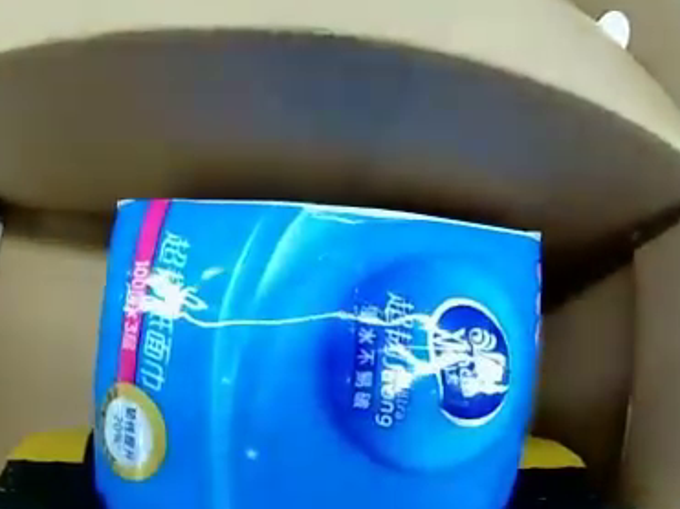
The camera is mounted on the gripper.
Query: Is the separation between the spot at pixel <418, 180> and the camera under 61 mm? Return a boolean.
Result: false
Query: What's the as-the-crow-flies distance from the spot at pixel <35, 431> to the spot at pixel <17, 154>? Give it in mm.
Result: about 104 mm
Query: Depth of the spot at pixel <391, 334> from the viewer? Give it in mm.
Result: about 65 mm
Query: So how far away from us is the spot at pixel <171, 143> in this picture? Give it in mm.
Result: about 74 mm
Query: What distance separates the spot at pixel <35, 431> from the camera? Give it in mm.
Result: about 101 mm
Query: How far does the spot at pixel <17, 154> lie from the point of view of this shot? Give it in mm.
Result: about 76 mm
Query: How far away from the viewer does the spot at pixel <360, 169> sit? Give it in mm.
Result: about 80 mm
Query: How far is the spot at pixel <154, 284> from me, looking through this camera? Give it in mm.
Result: about 66 mm
